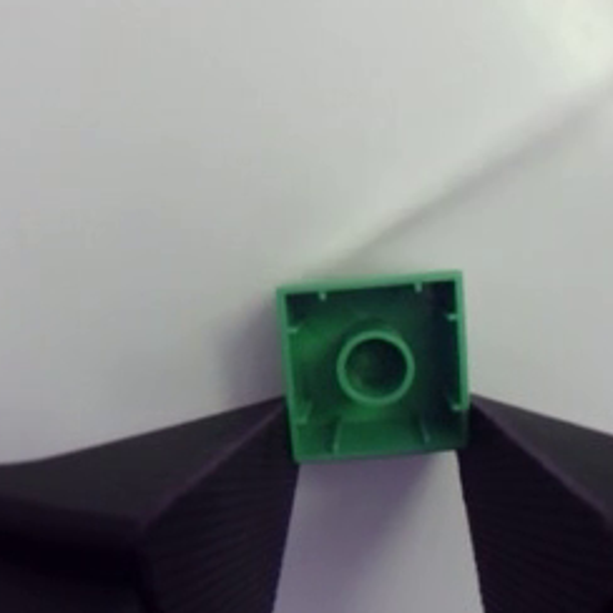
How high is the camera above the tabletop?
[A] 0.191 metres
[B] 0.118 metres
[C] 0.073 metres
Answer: [B]
